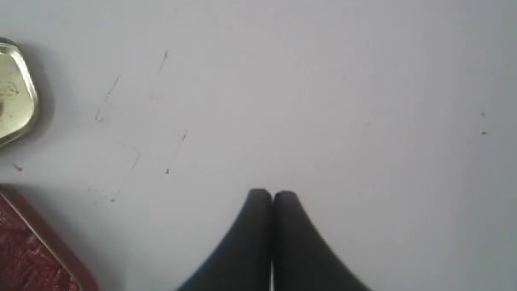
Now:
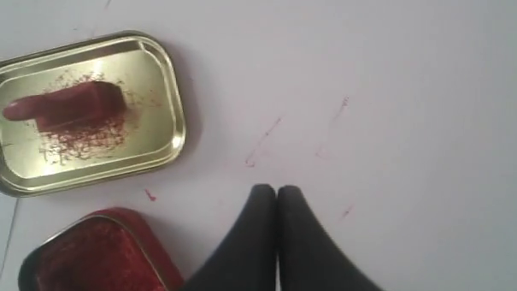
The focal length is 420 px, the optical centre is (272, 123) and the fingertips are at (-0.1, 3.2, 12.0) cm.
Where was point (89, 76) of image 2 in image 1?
out of view
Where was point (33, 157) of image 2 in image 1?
out of view
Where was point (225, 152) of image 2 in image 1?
[76, 116]
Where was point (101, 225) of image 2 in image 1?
out of view
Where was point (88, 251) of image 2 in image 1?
out of view
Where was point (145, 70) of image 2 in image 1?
[4, 68]
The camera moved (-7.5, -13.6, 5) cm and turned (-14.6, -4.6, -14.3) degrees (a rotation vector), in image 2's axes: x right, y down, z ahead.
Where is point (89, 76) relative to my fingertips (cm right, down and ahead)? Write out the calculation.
Same point in image 1: out of view, so can't triangulate
Estimated depth ≈ 26.5 cm
Right of the camera ≈ -11.4 cm
Down from the camera ≈ -2.9 cm
From the fingertips = (right, down, depth) - fingertips = (-11.4, -2.9, 26.5) - (-0.1, 3.2, 12.0) = (-11.3, -6.1, 14.5) cm
Is that point where the fingertips would close? no
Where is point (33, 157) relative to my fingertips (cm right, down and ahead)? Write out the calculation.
Same point in image 1: out of view, so can't triangulate
Estimated depth ≈ 27.0 cm
Right of the camera ≈ -15.2 cm
Down from the camera ≈ 2.2 cm
From the fingertips = (right, down, depth) - fingertips = (-15.2, 2.2, 27.0) - (-0.1, 3.2, 12.0) = (-15.1, -1.0, 15.0) cm
Is that point where the fingertips would close? no
